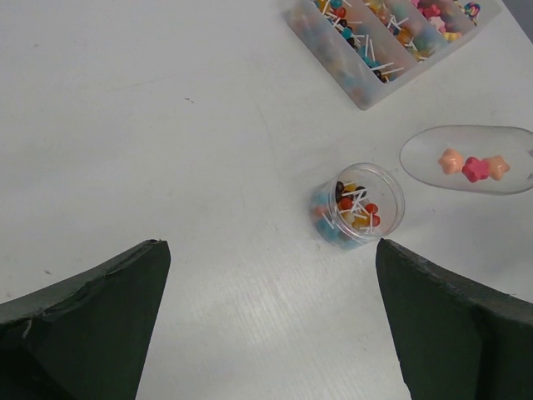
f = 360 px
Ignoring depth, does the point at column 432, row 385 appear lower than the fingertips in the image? yes
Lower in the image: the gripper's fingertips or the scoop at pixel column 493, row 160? the gripper's fingertips
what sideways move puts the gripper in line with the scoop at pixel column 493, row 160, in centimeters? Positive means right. 18.2
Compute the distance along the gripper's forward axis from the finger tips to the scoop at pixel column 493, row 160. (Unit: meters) 0.137
